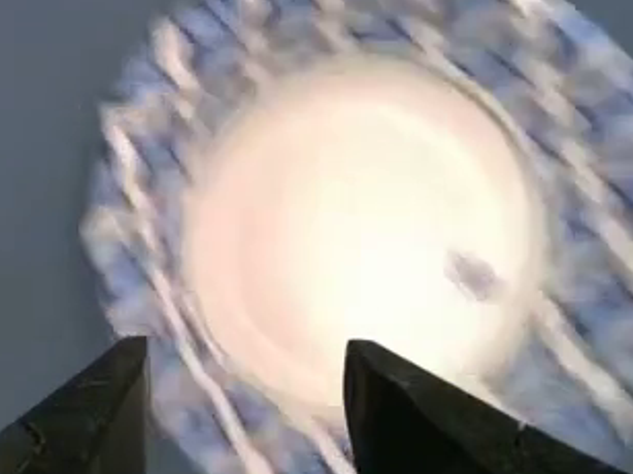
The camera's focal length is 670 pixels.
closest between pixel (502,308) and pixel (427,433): pixel (427,433)
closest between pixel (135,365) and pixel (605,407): pixel (135,365)
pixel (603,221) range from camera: 22.1 cm
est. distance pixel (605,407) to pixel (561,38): 10.9 cm
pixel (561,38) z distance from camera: 21.3 cm
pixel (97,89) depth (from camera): 23.0 cm
